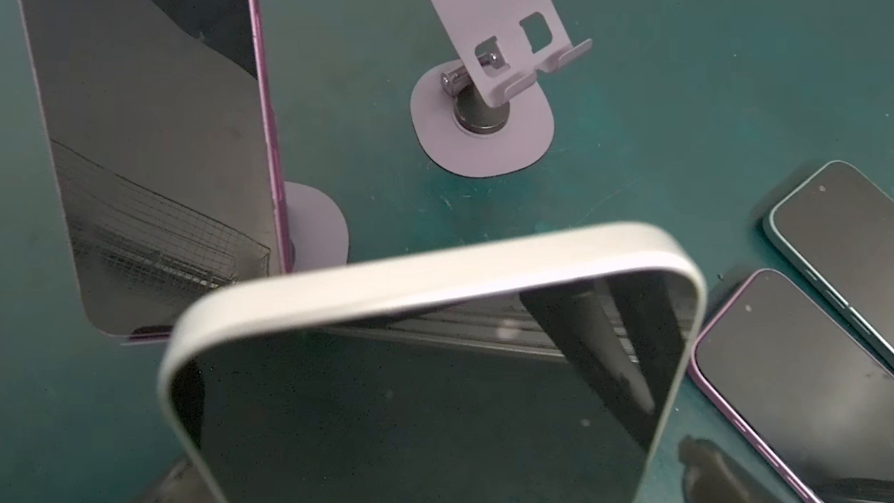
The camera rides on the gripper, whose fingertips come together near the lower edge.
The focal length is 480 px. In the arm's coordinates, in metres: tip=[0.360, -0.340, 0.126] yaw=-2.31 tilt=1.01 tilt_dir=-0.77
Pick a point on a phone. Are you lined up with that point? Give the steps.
Phone: at (409, 417)
Going straight down, the gripper lands at: (443, 476)
Gap right in the image ≈ -0.007 m
Gap up in the image ≈ 0.005 m
Image right, in the arm's axes = (cos(yaw), sin(yaw)) = (cos(-2.31), sin(-2.31)) = (-0.674, -0.739)
Image up, in the arm's axes = (-sin(yaw), cos(yaw)) = (0.739, -0.674)
Move = gap right · image right + gap up · image up = -0.007 · (-0.674, -0.739) + 0.005 · (0.739, -0.674) = (0.008, 0.002) m
Target = tip + move = (0.360, -0.340) + (0.008, 0.002) = (0.368, -0.338) m
Length of the move = √(0.008² + 0.002²) = 0.008 m
Lined up (within 0.02 m)? 0.008 < 0.02, so yes
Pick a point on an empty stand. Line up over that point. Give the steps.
Empty stand: at (484, 31)
Going straight down, the gripper lands at: (443, 476)
Gap right in the image ≈ 0.021 m
Gap up in the image ≈ 0.168 m
Image right, in the arm's axes = (cos(yaw), sin(yaw)) = (cos(-2.31), sin(-2.31)) = (-0.674, -0.739)
Image up, in the arm's axes = (-sin(yaw), cos(yaw)) = (0.739, -0.674)
Move = gap right · image right + gap up · image up = 0.021 · (-0.674, -0.739) + 0.168 · (0.739, -0.674) = (0.110, -0.129) m
Target = tip + move = (0.360, -0.340) + (0.110, -0.129) = (0.470, -0.469) m
Length of the move = √(0.110² + (-0.129)²) = 0.170 m
Lined up already (within 0.02 m)? 0.170 ≥ 0.02, so no
